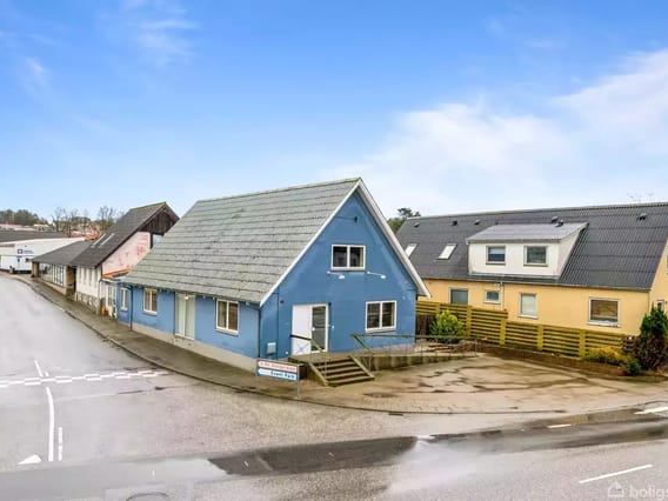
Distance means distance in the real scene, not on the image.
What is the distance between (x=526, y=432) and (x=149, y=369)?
14.2m

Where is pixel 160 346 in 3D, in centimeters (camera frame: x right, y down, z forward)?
(-836, 462, 2548)

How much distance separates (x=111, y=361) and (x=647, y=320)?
23.4 metres

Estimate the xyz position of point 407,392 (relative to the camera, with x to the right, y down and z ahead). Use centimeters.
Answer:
(257, 496, 1864)

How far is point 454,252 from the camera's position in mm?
35756

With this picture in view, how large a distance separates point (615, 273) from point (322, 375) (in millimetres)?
16888

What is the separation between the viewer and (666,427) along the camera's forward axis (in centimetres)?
1538

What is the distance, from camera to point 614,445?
13.3 metres

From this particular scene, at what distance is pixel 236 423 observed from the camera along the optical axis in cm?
1438

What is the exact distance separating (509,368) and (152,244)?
99.3 ft

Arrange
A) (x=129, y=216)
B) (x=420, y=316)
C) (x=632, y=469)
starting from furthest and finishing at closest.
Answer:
(x=129, y=216)
(x=420, y=316)
(x=632, y=469)

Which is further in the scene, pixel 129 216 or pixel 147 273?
pixel 129 216

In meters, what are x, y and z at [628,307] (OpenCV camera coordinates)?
(14.27, 2.77, 25.99)

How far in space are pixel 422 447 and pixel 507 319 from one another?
18.8 m

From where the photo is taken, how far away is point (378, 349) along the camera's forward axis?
23908 millimetres

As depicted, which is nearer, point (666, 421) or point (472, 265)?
point (666, 421)

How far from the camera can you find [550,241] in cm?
2914

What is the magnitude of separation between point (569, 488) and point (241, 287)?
45.7 ft

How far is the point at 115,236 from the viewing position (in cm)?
4279

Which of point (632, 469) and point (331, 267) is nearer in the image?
point (632, 469)

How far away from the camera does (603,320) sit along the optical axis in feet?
88.5

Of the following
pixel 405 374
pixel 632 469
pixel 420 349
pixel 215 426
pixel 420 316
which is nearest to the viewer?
pixel 632 469

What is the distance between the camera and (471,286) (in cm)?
3270
